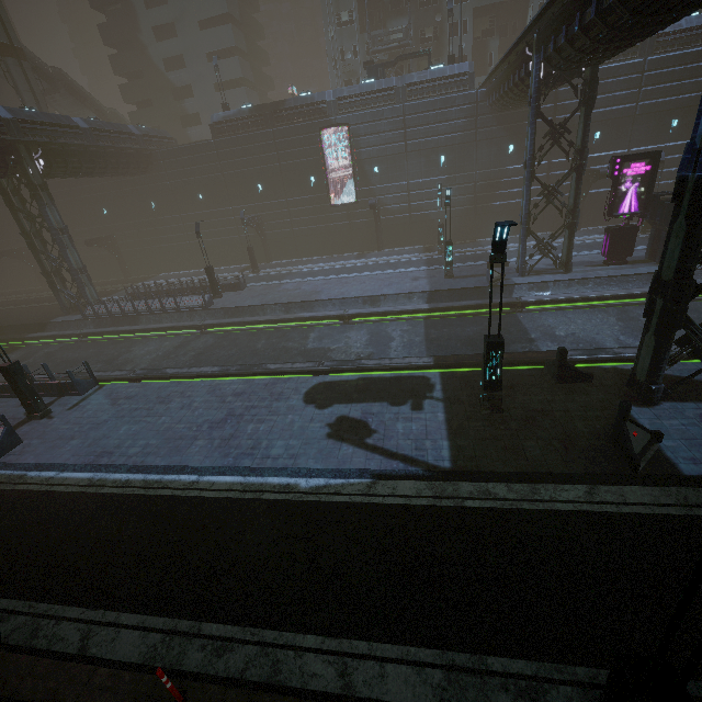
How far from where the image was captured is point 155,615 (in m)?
6.80

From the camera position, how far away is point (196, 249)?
1538 inches

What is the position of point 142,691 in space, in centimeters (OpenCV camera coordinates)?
(-342, 558, 575)

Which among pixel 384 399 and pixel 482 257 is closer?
pixel 384 399

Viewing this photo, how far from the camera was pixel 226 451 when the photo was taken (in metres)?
10.9

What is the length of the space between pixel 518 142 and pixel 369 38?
20874 millimetres

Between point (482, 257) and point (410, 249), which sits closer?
point (482, 257)

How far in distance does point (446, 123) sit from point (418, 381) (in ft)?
89.7

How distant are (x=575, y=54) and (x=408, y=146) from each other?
18.5 metres

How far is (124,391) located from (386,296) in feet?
49.9

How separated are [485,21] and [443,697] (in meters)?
54.5

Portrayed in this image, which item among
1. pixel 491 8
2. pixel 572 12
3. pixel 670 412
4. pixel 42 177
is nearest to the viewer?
pixel 670 412

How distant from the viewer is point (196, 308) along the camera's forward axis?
83.7 feet

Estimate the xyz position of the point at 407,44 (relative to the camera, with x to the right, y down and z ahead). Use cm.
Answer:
(595, -3232, 3700)

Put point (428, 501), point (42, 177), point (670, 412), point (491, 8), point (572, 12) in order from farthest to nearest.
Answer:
point (491, 8) → point (42, 177) → point (572, 12) → point (670, 412) → point (428, 501)

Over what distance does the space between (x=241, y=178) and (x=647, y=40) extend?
34479 mm

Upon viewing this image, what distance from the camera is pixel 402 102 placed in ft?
99.0

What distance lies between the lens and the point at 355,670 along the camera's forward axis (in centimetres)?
562

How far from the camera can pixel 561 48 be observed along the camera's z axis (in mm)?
15047

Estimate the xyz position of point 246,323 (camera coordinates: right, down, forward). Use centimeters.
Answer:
(-693, -185, 2322)

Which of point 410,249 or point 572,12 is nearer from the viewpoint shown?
point 572,12

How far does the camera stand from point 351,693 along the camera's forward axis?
213 inches

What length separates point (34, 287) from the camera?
4425 cm
